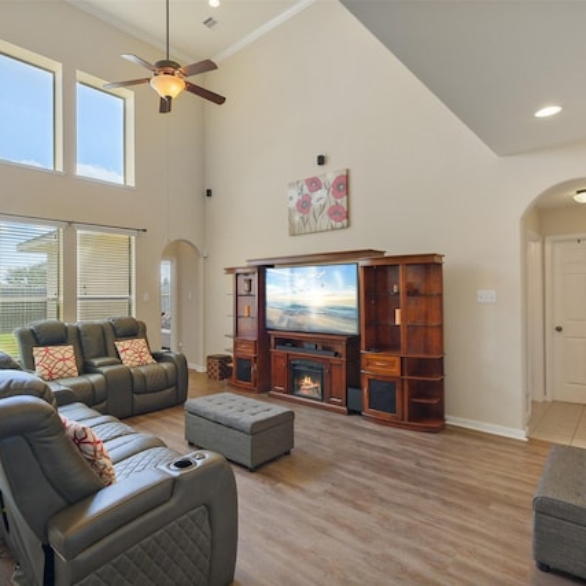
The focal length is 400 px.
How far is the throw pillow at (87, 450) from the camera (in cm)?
172.5
